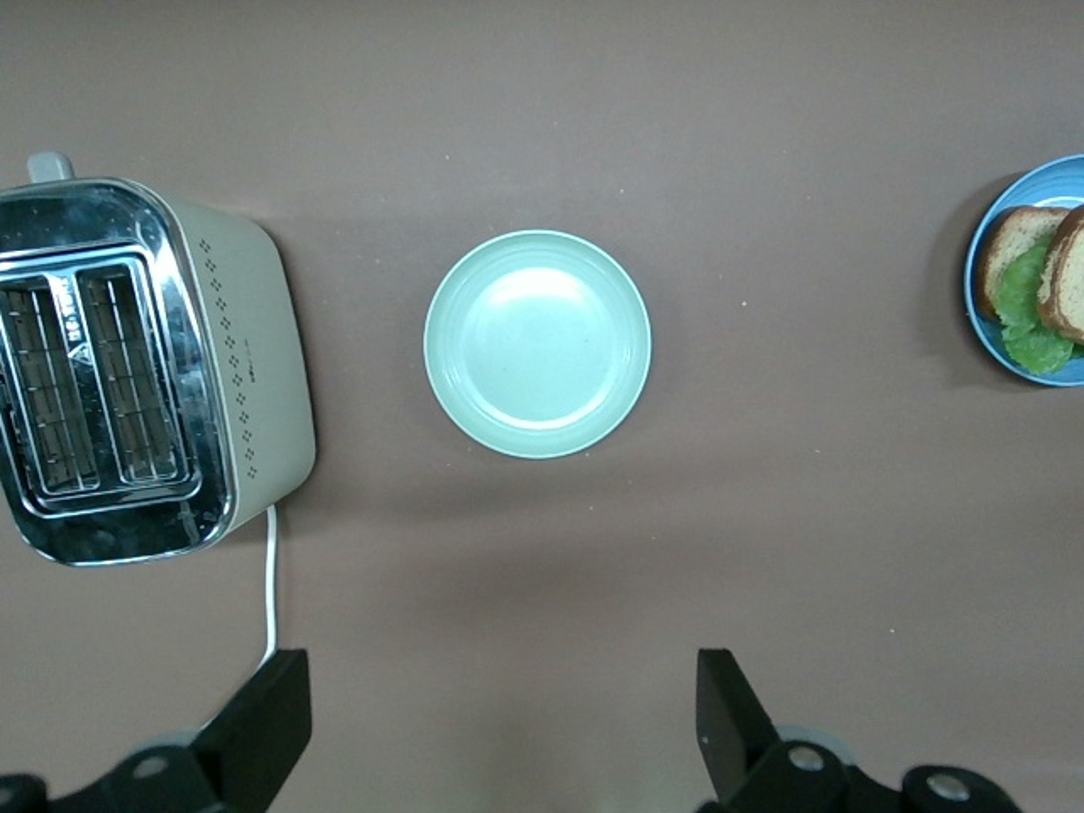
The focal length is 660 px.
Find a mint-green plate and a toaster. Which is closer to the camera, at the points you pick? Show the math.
Mint-green plate: pixel (536, 326), depth: about 58.6 cm
Toaster: pixel (156, 414), depth: about 42.8 cm
Comparison: 42.8 < 58.6
Answer: toaster
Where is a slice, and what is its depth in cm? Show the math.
Location: (1018, 227)
Edge pixels: (975, 299), (1038, 207)
Size in the image = sqrt((1038 - 975)^2 + (299 - 207)^2) = 112 px
Actual size: about 9.2 cm
Distance from the camera = focal length * actual size / size in the image = 660 * 9.2 / 112 = 54.2 cm
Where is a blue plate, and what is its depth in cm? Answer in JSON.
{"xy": [1056, 185], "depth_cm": 57.0}
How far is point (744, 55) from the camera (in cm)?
56.0
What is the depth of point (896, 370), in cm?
60.1
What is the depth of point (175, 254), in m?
0.411
